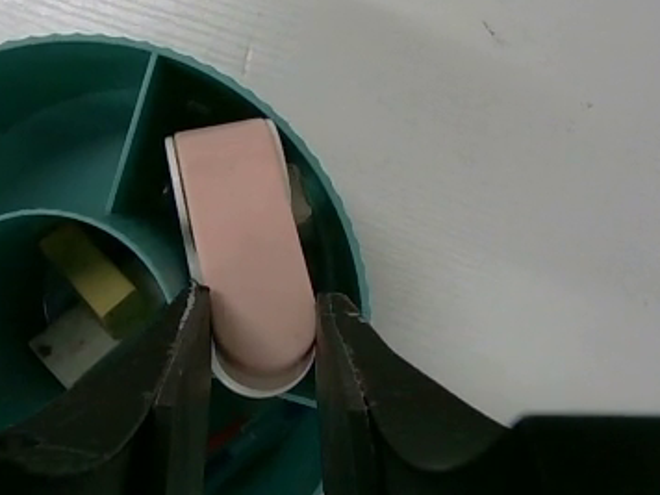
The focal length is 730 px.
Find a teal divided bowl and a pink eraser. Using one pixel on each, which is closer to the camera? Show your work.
Teal divided bowl: pixel (36, 134), depth ≈ 23.3 cm
Pink eraser: pixel (228, 175), depth ≈ 15.8 cm
Compare the depths: 15.8 < 23.3
Answer: pink eraser
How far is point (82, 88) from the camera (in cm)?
22.4
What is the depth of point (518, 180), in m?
0.27
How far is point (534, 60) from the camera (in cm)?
27.0
